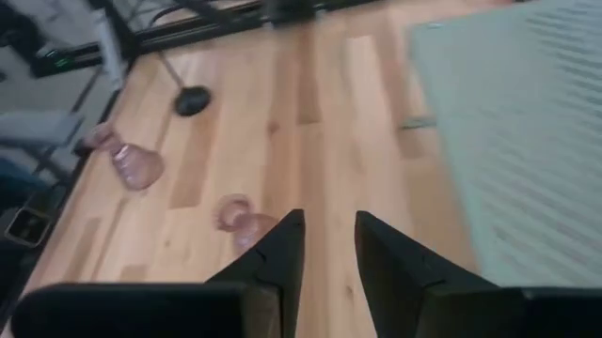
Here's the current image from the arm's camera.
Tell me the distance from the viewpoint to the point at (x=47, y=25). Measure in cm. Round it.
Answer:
66 cm or so.
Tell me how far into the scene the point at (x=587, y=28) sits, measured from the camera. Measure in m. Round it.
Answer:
Estimated at 0.24 m.
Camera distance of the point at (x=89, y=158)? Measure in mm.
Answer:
The point at (x=89, y=158) sits about 502 mm away.
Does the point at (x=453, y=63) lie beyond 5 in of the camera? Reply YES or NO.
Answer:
YES
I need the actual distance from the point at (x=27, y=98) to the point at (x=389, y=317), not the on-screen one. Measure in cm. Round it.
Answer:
Around 109 cm.
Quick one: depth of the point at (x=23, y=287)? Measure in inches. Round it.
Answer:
Roughly 15 in from the viewpoint.
